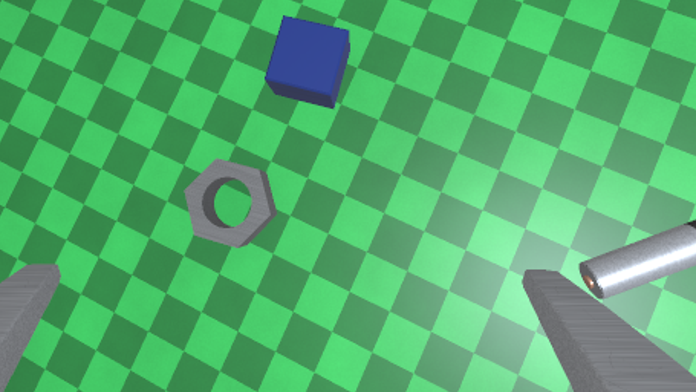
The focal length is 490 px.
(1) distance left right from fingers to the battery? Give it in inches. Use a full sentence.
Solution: Compared with the fingertips, the battery sits off to the side by 5.2 inches right.
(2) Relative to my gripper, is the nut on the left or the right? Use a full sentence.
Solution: To bring the tool in line with the nut, nudge it left.
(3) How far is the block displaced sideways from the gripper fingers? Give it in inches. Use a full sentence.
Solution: The lateral shift required before the jaws line up with the block is 0.2 inches right.
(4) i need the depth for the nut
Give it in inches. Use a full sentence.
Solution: The depth of the nut is 8.1 inches.
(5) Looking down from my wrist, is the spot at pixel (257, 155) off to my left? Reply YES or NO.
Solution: YES
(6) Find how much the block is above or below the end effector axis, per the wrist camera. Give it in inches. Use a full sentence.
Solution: The gripper's vertical error to the block, expressed in its own frame, is 0.3 inches up.
